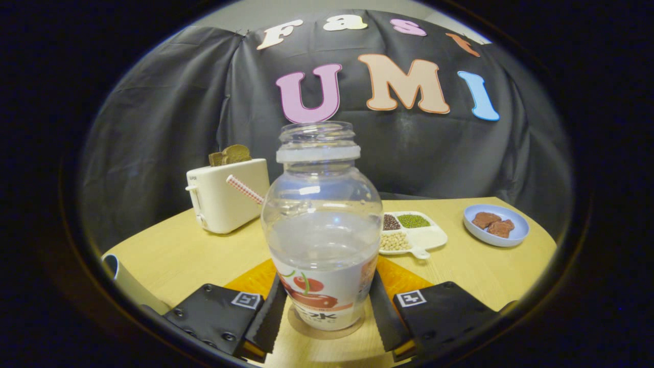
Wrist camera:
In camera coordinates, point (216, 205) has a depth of 28.2cm.
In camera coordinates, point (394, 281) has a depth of 8.9cm.
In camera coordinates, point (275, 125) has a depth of 65.5cm.
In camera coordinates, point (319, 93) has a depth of 56.1cm.
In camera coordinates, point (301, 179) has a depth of 7.8cm.
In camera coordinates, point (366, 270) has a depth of 8.0cm.
